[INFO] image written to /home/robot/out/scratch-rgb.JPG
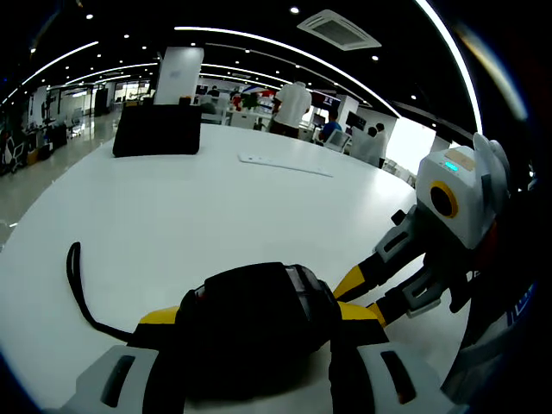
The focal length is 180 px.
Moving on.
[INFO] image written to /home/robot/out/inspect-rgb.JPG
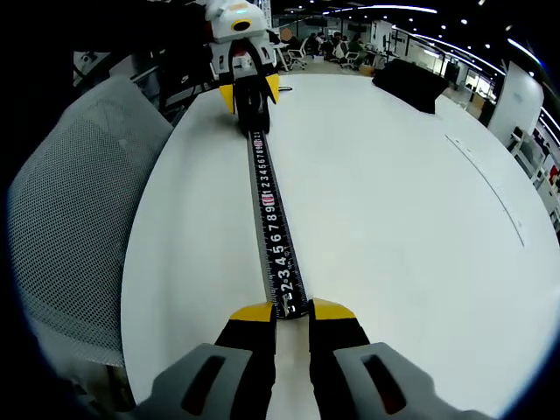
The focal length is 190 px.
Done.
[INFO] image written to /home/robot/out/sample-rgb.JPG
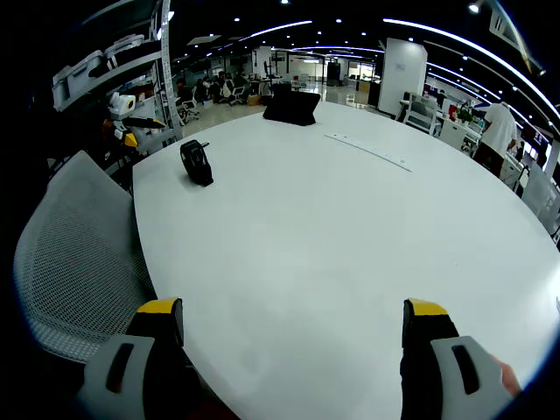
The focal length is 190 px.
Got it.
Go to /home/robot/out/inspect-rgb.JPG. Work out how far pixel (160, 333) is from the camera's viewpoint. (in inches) approximately 4.2 inches
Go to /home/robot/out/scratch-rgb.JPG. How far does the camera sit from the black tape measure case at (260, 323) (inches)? approximately 2.4 inches
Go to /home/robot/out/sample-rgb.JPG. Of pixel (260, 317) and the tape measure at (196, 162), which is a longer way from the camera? the tape measure at (196, 162)
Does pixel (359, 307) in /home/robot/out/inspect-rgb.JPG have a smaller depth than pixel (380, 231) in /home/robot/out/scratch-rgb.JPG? yes
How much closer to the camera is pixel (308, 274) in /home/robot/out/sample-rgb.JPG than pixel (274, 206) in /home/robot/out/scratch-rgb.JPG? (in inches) 2.1 inches
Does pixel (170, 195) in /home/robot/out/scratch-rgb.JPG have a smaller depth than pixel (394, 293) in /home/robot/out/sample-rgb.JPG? no
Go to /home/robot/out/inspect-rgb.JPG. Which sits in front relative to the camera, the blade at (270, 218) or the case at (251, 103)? the blade
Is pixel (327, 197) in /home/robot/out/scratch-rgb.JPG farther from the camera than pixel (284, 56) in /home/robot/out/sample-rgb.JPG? no
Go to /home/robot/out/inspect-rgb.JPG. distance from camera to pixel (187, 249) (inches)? approximately 6.1 inches
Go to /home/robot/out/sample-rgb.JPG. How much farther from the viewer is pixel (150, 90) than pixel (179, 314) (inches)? approximately 29.7 inches
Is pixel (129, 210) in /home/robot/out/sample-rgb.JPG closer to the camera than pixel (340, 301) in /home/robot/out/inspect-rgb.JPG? no
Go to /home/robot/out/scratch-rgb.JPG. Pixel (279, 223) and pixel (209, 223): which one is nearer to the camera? pixel (209, 223)
